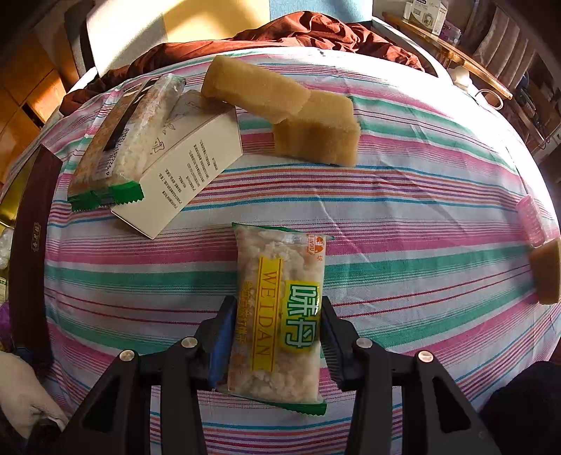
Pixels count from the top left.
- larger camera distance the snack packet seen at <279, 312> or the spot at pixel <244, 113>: spot at pixel <244, 113>
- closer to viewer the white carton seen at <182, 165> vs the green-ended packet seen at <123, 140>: green-ended packet
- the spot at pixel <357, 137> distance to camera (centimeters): 12.7
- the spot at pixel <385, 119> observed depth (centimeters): 17.2
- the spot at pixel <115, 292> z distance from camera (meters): 0.124
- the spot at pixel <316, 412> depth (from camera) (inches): 3.6
